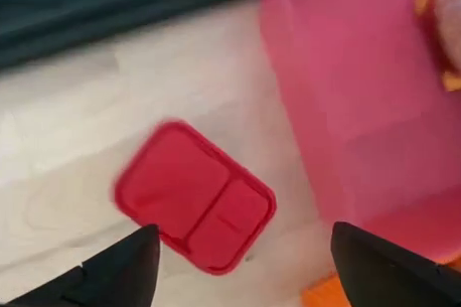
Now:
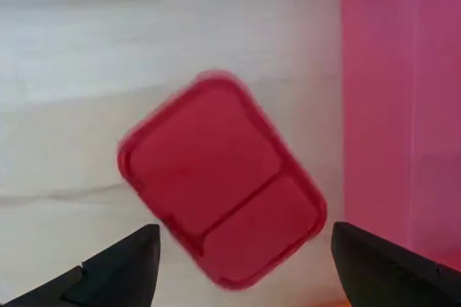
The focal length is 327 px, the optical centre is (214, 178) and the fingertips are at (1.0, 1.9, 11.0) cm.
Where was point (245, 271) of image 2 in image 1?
[225, 258]
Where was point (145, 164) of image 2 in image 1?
[133, 197]
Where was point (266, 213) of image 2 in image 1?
[229, 210]
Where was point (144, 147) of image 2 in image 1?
[130, 185]
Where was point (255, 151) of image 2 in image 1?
[208, 168]
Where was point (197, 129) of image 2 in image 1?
[162, 162]
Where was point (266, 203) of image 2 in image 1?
[227, 203]
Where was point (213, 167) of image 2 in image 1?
[181, 186]
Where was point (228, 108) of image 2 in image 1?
[182, 143]
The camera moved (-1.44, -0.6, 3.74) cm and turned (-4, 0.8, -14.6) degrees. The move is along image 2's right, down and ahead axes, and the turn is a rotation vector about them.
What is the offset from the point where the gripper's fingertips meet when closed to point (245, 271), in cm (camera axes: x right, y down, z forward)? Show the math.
In image 1: (225, 258)
Lens distortion: small
Corrected for the turn = (225, 258) rotated by (4, -0.8, 14.6) degrees = (203, 234)
Disparity in x = 203 - 245 = -42 px
Pixels from centre = 203 - 214 = -11 px
Depth = (focal length * move right - pixels from centre * move ahead) / disparity = (327 * (-1.44) - (-11) * 3.74) / (-42) = (-470.88 - (-41.14)) / (-42) = -429.74 / (-42) = 10.2 cm
Right of the camera = (x - centre x) * depth / focal length = (245 - 214) * 10.2 / 327 = 1.0 cm
Down from the camera = (y - centre y) * depth / focal length = (271 - 178) * 10.2 / 327 = 2.9 cm
From the fingertips = (right, down, depth) - fingertips = (1.0, 2.9, 10.2) - (1.0, 1.9, 11.0) = (0.0, 1.0, -0.8) cm
Would closing now pinch that exact spot? yes
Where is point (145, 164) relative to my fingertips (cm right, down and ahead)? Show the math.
In image 1: (133, 197)
Lens distortion: small
Corrected for the turn = (133, 197) rotated by (4, -0.8, 14.6) degrees = (129, 153)
Disparity in x = 129 - 145 = -16 px
Pixels from centre = 129 - 214 = -85 px
Depth = (focal length * move right - pixels from centre * move ahead) / disparity = (327 * (-1.44) - (-85) * 3.74) / (-16) = (-470.88 - (-317.9)) / (-16) = -152.98 / (-16) = 9.6 cm
Right of the camera = (x - centre x) * depth / focal length = (145 - 214) * 9.6 / 327 = -2.0 cm
Down from the camera = (y - centre y) * depth / focal length = (164 - 178) * 9.6 / 327 = -0.4 cm
From the fingertips = (right, down, depth) - fingertips = (-2.0, -0.4, 9.6) - (1.0, 1.9, 11.0) = (-3.0, -2.3, -1.4) cm
Would closing now pinch that exact spot? no
